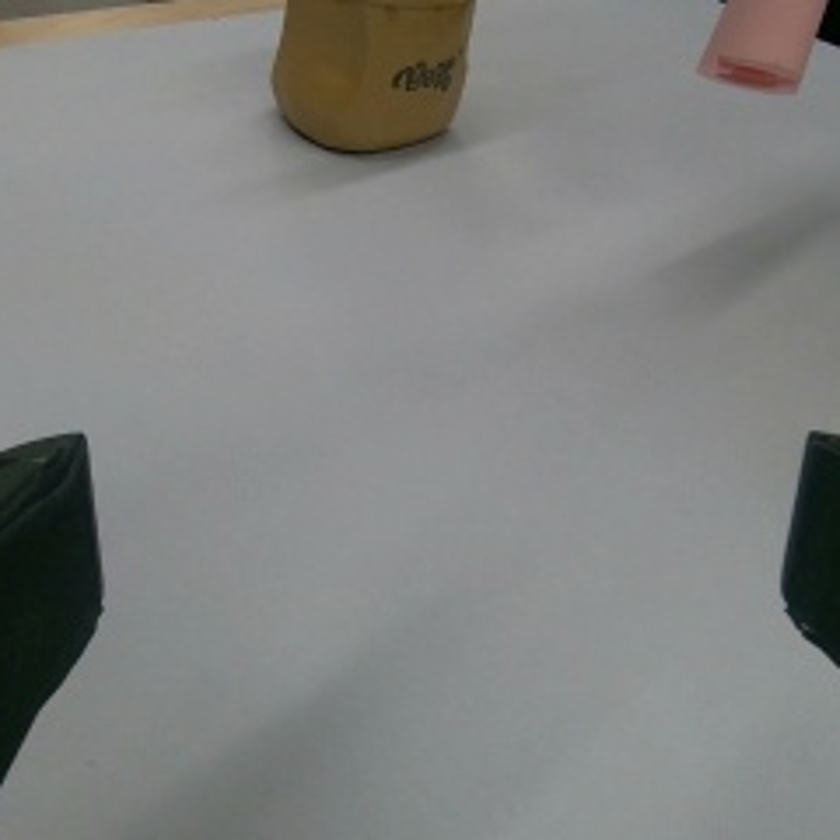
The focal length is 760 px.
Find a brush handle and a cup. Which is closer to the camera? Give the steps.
Brush handle: at (757, 47), depth ≈ 24.5 cm
Cup: at (376, 71), depth ≈ 30.1 cm
Depths: 24.5 < 30.1
Closer: brush handle
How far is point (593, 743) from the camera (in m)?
0.153
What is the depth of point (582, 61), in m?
0.449
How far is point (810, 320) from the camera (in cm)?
27.6
